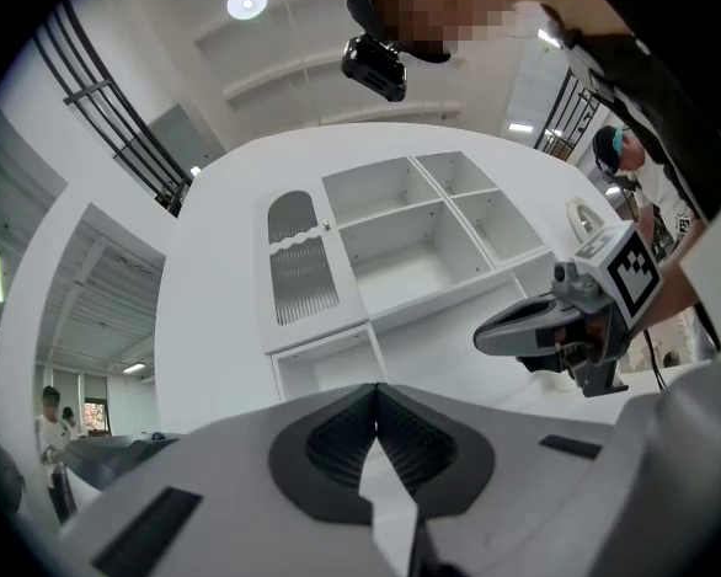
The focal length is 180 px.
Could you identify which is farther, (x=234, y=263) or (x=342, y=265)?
(x=234, y=263)

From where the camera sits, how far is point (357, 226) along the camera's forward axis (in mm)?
608

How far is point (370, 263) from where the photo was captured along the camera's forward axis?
802 millimetres

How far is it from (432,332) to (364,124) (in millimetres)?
1858

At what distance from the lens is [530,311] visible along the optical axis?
0.161m

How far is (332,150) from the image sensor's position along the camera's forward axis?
4.029 ft

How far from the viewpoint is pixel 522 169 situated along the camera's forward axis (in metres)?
0.958

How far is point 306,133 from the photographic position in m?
1.472

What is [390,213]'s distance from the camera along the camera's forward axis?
1.948 feet

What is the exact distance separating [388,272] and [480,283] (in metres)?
0.374

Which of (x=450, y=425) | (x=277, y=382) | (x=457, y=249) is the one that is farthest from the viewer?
(x=457, y=249)

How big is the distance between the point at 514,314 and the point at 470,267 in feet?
1.537

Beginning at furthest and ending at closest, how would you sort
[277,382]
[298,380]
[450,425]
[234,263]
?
[234,263] → [298,380] → [277,382] → [450,425]

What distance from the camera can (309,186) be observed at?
26.89 inches

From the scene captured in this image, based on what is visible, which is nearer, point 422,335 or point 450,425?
point 450,425

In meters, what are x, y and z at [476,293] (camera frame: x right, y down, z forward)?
(0.448, 0.017, 0.636)

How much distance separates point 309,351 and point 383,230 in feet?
1.570

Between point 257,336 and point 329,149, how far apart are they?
1.391 meters

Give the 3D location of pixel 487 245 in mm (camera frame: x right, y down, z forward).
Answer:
(600, -210, 754)

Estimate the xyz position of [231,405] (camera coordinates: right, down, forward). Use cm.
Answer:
(-56.4, 49.7, 63.6)

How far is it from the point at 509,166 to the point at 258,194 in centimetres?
180.7

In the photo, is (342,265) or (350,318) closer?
(350,318)

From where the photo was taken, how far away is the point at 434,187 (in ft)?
2.030
